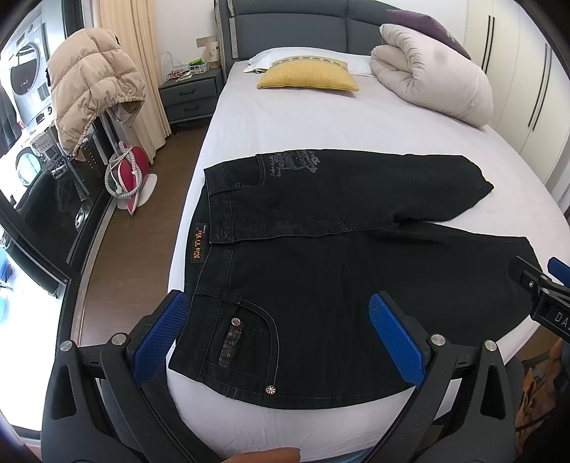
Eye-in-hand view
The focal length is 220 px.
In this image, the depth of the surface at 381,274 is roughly 286 millimetres.
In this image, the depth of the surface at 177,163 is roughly 1381 millimetres.
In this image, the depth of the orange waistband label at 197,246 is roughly 314 millimetres.
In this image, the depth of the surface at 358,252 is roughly 307 millimetres.
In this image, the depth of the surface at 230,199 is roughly 370 millimetres.
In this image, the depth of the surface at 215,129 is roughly 565 millimetres.
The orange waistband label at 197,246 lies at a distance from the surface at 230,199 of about 102 millimetres.
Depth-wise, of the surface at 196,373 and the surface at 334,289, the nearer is the surface at 196,373.
